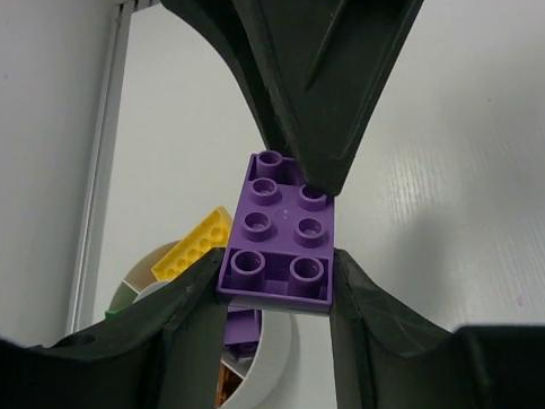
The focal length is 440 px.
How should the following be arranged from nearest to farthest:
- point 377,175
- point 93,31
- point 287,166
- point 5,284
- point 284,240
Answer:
point 284,240, point 287,166, point 377,175, point 5,284, point 93,31

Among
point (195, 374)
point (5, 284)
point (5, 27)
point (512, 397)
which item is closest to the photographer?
point (512, 397)

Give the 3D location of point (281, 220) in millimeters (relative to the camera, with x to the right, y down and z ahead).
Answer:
(3, 5, 141)

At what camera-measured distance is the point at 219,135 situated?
542 mm

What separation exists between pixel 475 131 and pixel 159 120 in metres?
0.387

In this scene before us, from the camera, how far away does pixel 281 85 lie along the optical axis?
0.145 m

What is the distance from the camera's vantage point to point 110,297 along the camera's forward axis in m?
0.507

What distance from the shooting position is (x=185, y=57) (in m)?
0.620

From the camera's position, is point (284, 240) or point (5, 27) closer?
point (284, 240)

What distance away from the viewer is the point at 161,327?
84 mm

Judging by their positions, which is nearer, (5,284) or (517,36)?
(517,36)

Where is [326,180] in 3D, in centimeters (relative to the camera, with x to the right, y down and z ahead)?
(1.8, -0.8, 14.5)

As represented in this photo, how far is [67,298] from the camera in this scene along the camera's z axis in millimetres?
557

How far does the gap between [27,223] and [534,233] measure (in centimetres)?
54.5

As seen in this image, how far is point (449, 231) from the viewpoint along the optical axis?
39.7 centimetres

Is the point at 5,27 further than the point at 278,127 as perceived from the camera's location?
Yes

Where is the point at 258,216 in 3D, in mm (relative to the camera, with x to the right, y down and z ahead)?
(-4, 4, 139)

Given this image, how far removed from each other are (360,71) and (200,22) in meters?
0.076

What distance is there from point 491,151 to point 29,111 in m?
0.544

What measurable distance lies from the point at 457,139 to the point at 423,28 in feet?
0.496

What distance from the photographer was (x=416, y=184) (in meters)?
0.426

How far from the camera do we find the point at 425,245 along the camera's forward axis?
15.75 inches

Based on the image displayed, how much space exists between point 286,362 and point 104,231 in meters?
0.294
